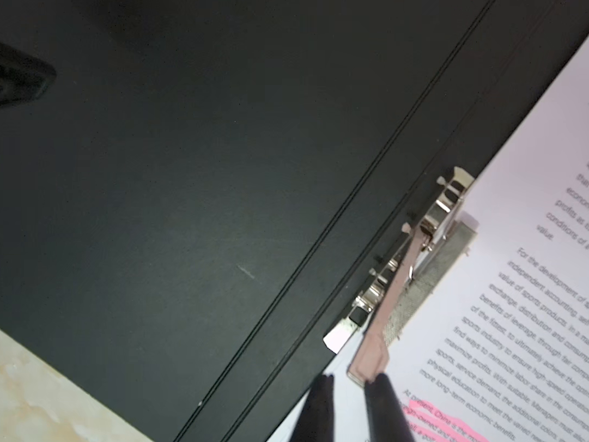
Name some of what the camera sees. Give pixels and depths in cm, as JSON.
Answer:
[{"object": "metal clip", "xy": [443, 271], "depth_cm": 16.0}]

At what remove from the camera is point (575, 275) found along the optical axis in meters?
0.15

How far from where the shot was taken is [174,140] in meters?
0.18

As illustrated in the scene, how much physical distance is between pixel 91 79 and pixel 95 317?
11.0 cm

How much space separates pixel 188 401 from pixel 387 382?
15.0 centimetres

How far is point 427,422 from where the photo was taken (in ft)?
0.60

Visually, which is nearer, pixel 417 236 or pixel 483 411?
pixel 417 236

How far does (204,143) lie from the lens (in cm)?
17.3

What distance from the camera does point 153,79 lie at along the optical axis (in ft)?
0.56

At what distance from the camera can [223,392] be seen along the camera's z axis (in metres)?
0.20

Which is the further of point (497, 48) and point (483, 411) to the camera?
point (483, 411)

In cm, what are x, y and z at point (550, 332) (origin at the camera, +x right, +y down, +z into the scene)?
(11.9, 4.9, 15.9)

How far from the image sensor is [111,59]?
173 millimetres

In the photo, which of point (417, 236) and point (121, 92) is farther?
point (121, 92)

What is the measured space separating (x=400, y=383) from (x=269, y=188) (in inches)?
4.26

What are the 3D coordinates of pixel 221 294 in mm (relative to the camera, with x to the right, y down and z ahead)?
(-34, 32, 190)

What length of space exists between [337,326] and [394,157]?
0.264 ft

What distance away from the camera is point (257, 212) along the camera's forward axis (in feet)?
0.58
